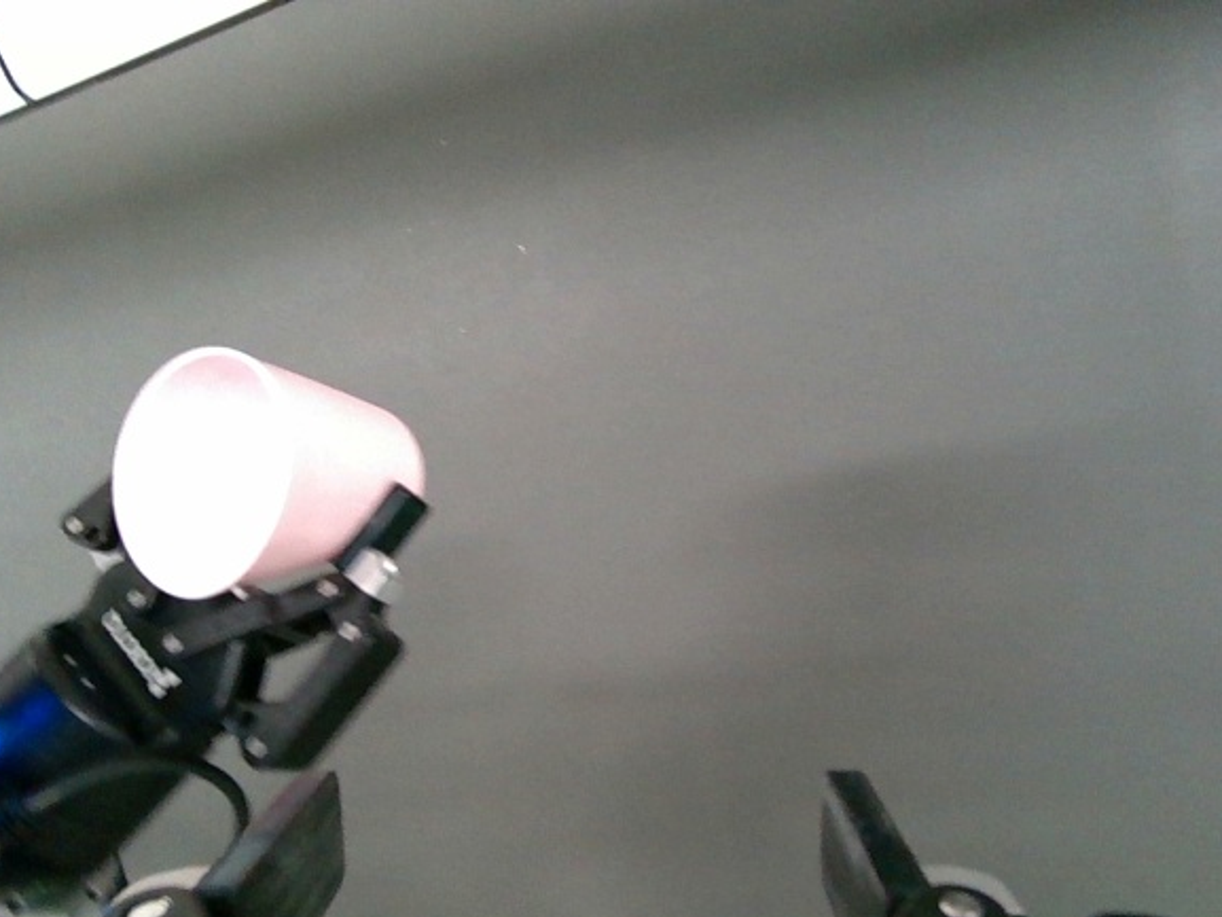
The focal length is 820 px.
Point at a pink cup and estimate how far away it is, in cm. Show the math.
Position in the image: (255, 477)
Opposite edges: (118, 440), (357, 532)
Size in pixels = √((357 − 118)² + (532 − 440)²) = 256 px
Physical size ≈ 8.8 cm
Distance = focal length × physical size / size in pixels = 820 × 8.8 / 256 = 28.2 cm
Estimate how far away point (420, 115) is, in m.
0.658
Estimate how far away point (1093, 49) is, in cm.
51.7
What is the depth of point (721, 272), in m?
0.608
